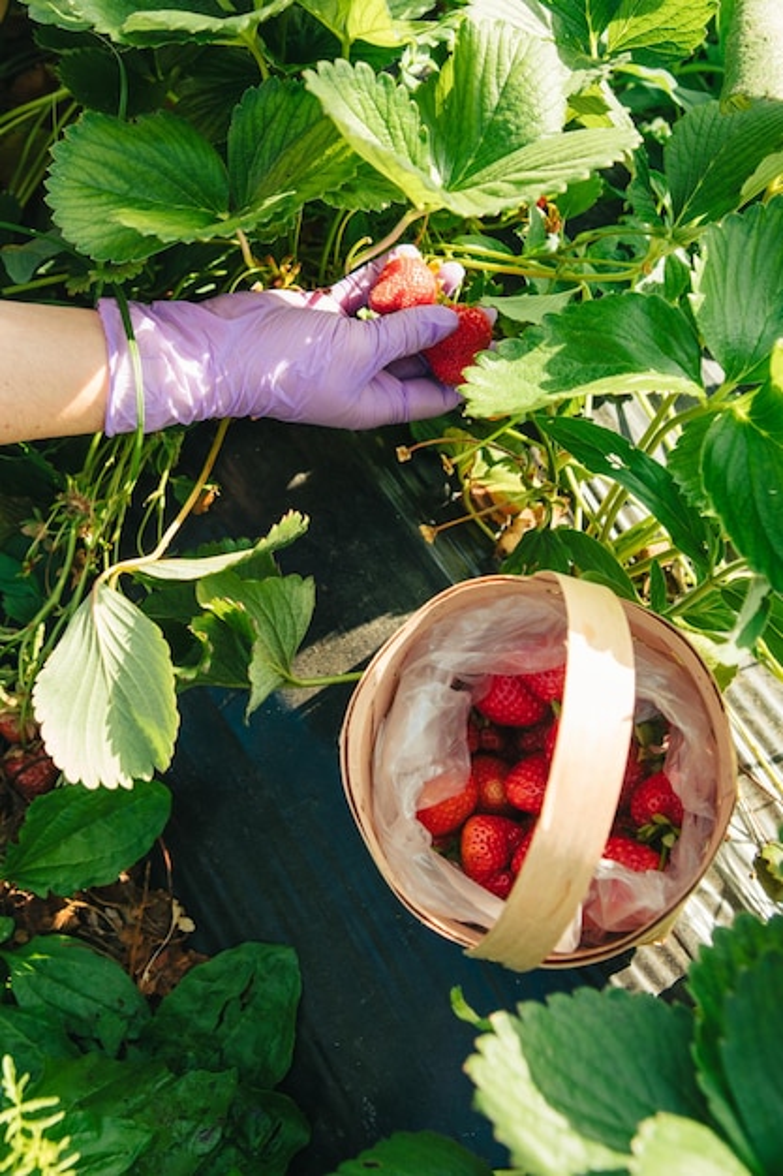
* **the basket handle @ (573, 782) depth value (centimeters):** 72.9
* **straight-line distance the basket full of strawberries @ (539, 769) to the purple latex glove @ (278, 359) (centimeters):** 26.3
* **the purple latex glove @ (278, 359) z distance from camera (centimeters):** 93.2
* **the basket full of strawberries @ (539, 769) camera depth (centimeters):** 88.2
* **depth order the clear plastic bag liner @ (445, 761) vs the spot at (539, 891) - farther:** clear plastic bag liner @ (445, 761)
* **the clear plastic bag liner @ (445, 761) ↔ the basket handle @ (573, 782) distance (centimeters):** 18.2
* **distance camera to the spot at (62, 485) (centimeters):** 98.6
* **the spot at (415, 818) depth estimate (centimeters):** 88.6
